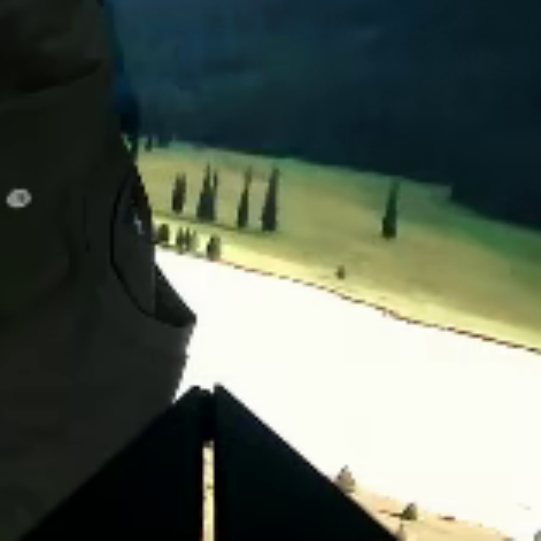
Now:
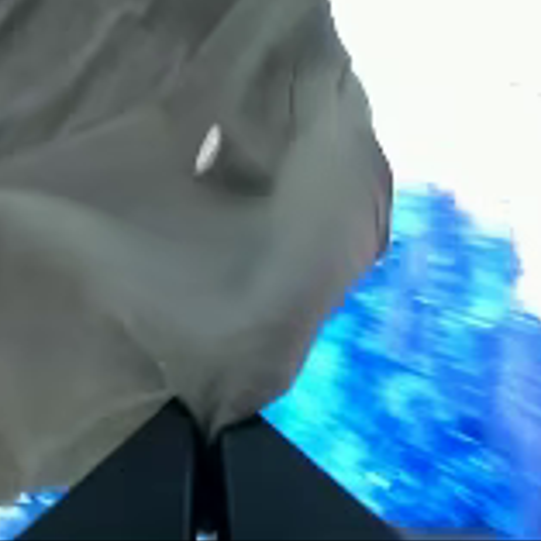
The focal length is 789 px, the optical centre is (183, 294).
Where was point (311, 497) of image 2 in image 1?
on the gripper
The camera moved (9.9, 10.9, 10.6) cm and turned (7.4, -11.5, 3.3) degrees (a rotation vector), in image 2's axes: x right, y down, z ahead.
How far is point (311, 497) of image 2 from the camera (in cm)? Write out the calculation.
Match in image 1: it moves with the camera, so can't triangulate
Estimated depth ≈ 13.2 cm
